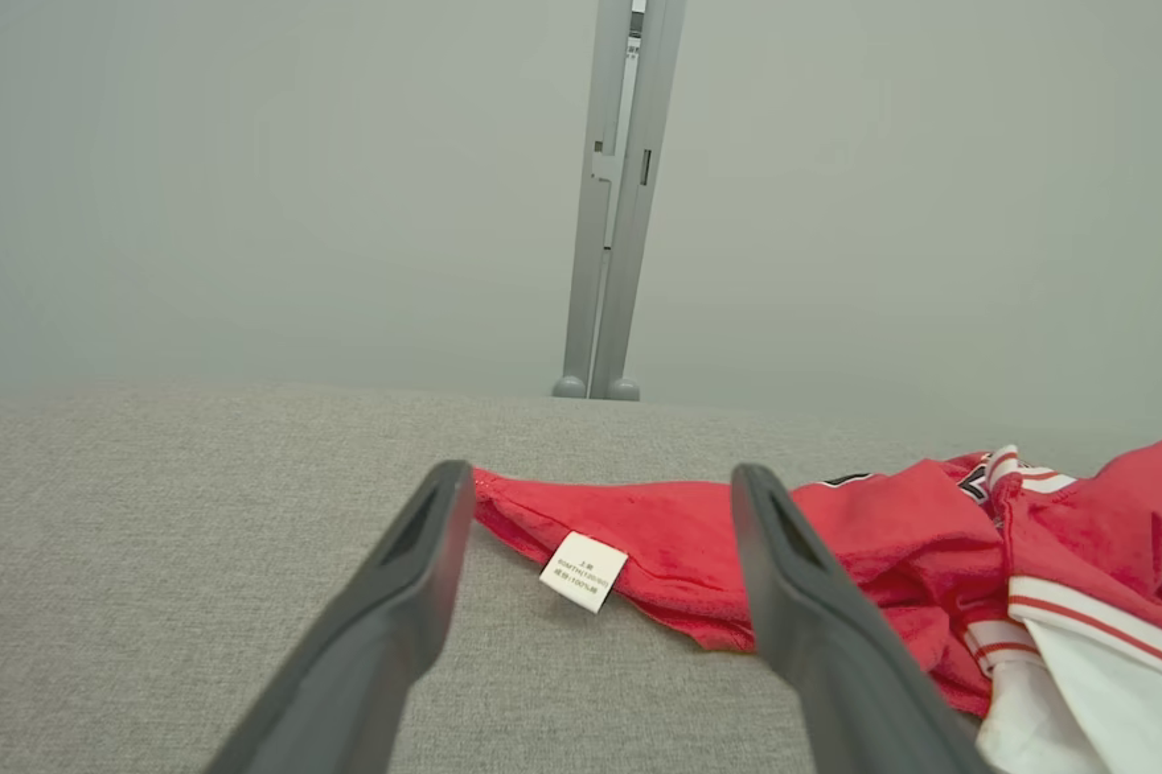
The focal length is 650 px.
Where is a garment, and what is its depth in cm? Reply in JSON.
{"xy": [885, 550], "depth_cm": 23.9}
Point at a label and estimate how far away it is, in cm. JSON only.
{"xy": [583, 569], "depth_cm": 25.0}
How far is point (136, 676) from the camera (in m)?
0.217
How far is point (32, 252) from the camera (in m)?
0.643
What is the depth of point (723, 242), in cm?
72.6
